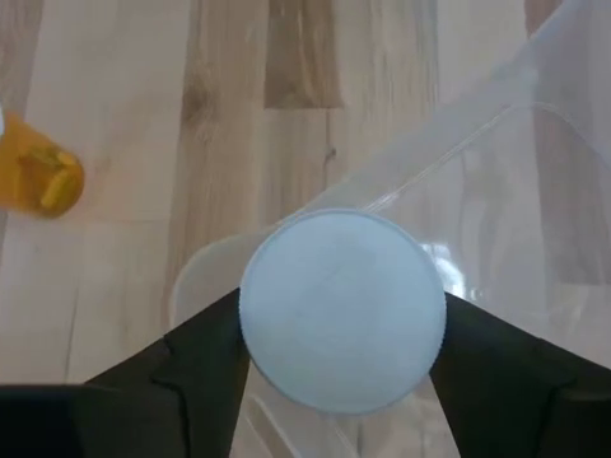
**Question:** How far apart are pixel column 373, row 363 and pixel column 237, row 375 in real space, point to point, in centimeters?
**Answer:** 2.9 cm

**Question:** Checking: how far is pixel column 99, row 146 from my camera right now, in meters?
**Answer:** 0.213 m

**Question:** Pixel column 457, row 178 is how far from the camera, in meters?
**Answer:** 0.196 m

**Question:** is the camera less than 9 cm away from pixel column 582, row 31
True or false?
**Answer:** False

